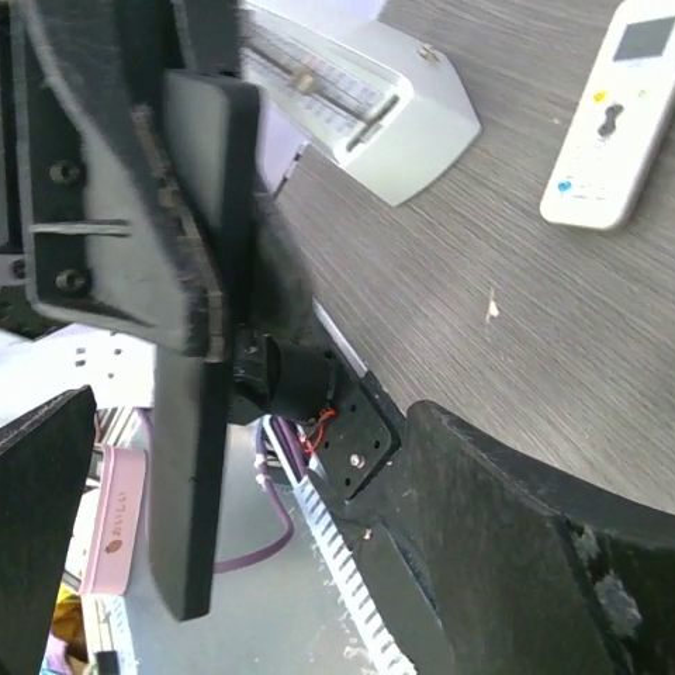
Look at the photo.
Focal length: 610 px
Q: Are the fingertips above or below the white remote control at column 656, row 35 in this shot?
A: Below.
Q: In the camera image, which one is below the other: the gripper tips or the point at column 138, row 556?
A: The point at column 138, row 556.
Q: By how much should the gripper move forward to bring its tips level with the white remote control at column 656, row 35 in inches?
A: Around 9.8 in.
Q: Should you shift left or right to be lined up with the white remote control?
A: Right.
